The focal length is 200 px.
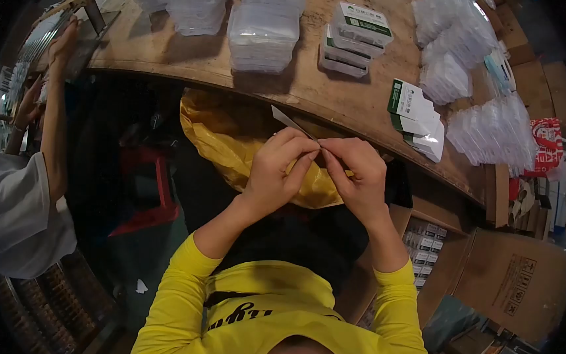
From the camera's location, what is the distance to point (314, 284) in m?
0.353

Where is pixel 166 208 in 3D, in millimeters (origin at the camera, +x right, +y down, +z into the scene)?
(-503, 132, 764)

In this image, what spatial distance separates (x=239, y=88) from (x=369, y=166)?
0.721 feet

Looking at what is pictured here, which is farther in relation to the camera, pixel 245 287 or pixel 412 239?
pixel 412 239

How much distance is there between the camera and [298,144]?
20.3 centimetres

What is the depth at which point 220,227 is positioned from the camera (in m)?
0.240

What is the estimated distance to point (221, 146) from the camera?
1.281 feet

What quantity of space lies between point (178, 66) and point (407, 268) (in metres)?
0.505

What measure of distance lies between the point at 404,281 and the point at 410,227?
1.895ft

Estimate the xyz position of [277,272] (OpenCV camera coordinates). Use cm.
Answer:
(-1.0, 17.9, 34.9)

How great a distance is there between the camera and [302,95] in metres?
0.302

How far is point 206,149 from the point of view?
38.9 centimetres

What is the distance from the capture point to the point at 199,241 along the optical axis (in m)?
0.253

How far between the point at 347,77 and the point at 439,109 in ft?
0.821

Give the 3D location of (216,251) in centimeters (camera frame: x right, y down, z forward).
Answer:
(-9.0, 10.0, 25.0)

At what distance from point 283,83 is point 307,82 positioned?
0.039 meters

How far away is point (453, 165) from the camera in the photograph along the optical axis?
0.349 metres

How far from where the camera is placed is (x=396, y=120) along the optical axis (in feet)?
1.052

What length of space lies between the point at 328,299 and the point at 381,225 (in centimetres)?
24.6
